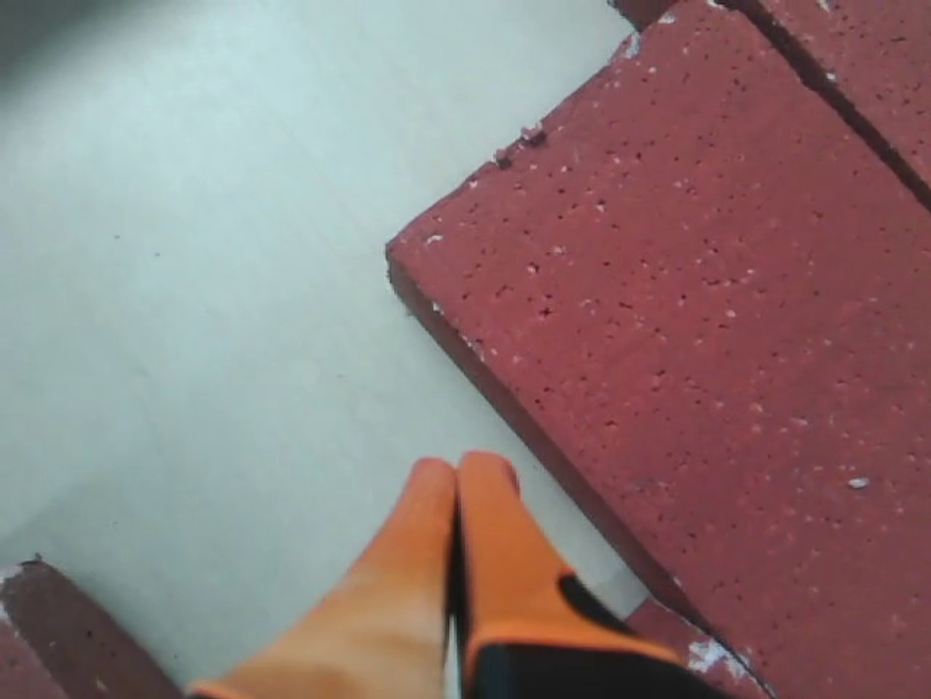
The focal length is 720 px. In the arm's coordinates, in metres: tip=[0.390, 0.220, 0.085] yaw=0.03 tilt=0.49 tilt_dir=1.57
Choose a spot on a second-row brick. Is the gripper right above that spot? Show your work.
Second-row brick: pixel (713, 291)
Where the gripper would land: (448, 467)
Offset right in the image ≈ 0.066 m
Offset up in the image ≈ 0.049 m
Image right, in the arm's axes = (cos(yaw), sin(yaw)) = (cos(0.03), sin(0.03)) = (1.000, 0.030)
Image up, in the arm's axes = (-sin(yaw), cos(yaw)) = (-0.030, 1.000)
Move = offset right × image right + offset up × image up = 0.066 × (1.000, 0.030) + 0.049 × (-0.030, 1.000) = (0.065, 0.051) m
New position = tip + move = (0.390, 0.220) + (0.065, 0.051) = (0.455, 0.271) m
Length of the move = √(0.065² + 0.051²) = 0.083 m
Lined up (within 0.02 m)? 0.083 ≥ 0.02, so no
